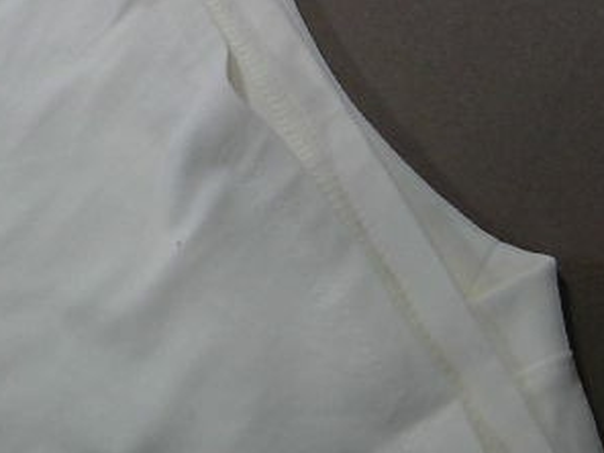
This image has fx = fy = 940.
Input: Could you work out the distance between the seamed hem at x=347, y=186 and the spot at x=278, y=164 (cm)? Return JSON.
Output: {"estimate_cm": 2.3}
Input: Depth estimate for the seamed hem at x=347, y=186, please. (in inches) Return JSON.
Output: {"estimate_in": 10.4}
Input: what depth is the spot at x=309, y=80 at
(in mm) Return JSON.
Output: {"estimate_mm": 276}
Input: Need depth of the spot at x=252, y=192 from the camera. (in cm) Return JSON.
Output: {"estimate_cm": 27.9}
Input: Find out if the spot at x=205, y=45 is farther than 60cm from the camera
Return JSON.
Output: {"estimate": false}
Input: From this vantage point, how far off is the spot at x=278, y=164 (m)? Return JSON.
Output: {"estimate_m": 0.276}
